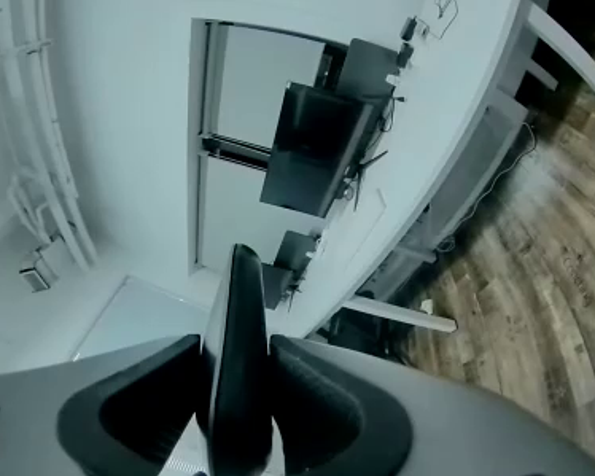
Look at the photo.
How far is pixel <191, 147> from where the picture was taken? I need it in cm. 138.4 cm from the camera.
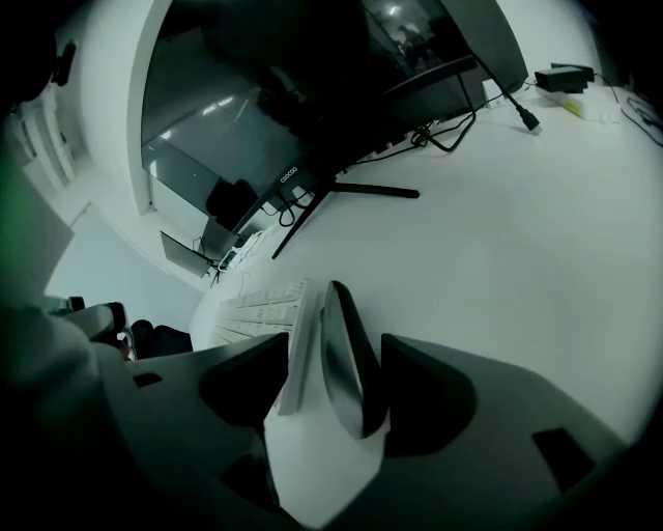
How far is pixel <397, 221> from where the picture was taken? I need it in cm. 17.3 cm from the camera.
